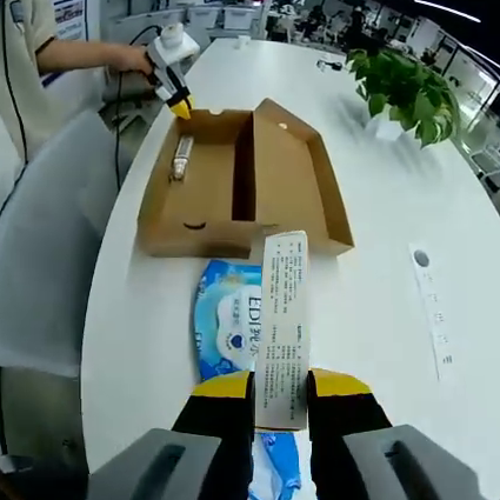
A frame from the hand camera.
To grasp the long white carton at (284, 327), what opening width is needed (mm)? 25
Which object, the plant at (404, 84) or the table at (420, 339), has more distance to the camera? plant
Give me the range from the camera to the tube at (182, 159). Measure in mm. 409
